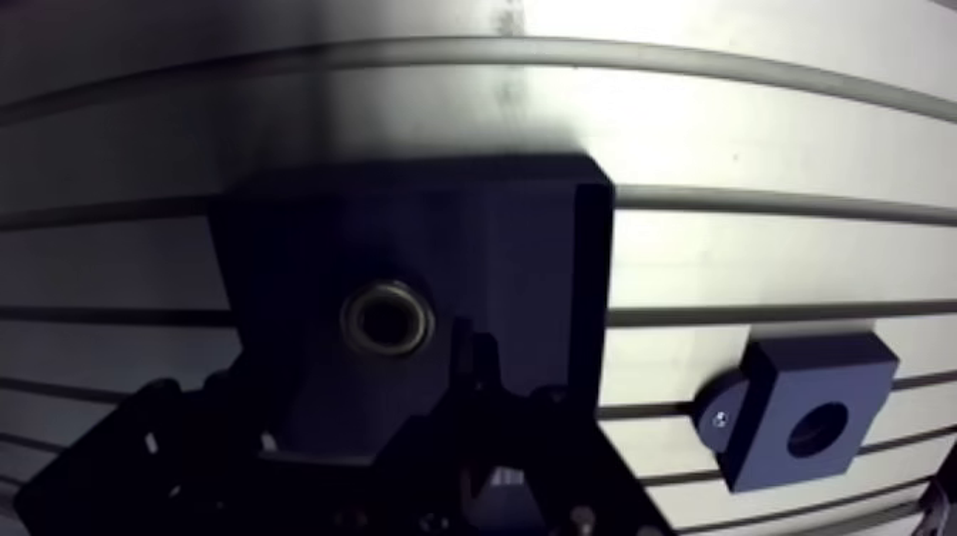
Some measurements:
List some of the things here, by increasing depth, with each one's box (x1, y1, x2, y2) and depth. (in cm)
1. blue square block: [209, 154, 614, 458], 18.7 cm
2. metal ring: [340, 281, 434, 358], 18.8 cm
3. blue square block: [718, 334, 897, 492], 20.4 cm

